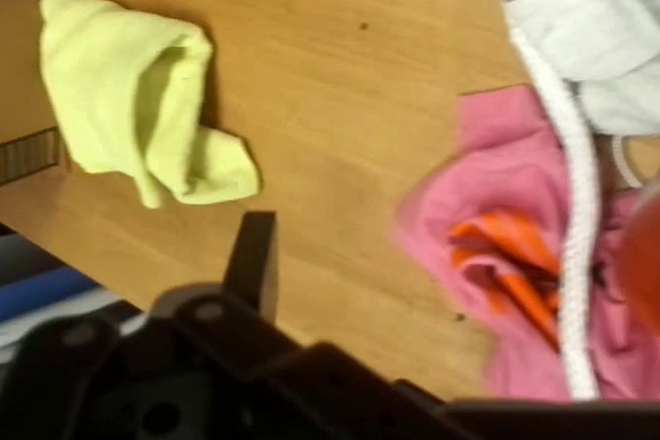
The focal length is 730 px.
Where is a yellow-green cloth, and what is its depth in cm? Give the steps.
Position in the image: (123, 57)
Opposite edges: (104, 0), (176, 198)
Span in the image = sqrt((176 - 104)^2 + (198 - 0)^2) = 211 px
Actual span ≈ 16.4 cm
Depth = focal length * actual span / span in the image = 730 * 16.4 / 211 = 56.7 cm
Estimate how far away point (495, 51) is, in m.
0.420
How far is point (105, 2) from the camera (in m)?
0.568
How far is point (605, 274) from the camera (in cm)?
37.5
